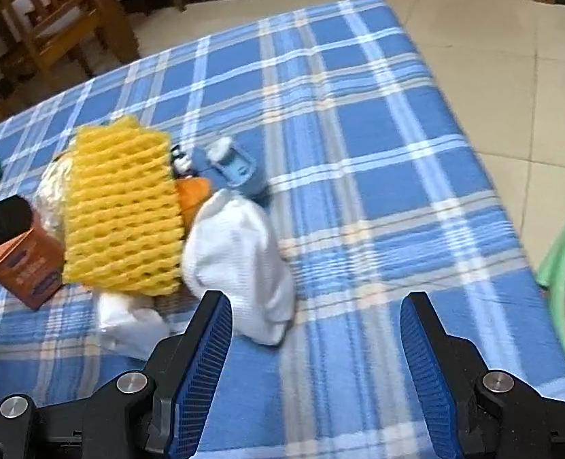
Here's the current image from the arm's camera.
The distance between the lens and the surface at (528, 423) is 6 centimetres.
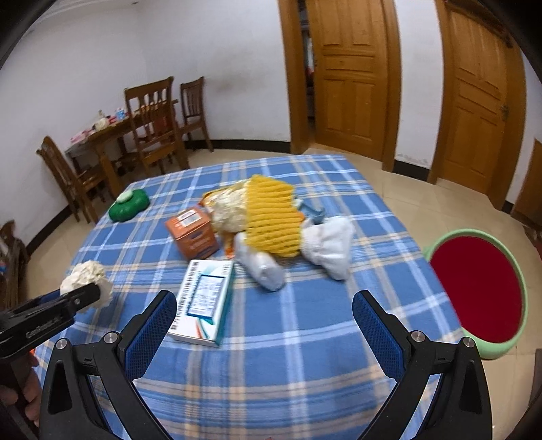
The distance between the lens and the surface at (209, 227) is 23 centimetres.
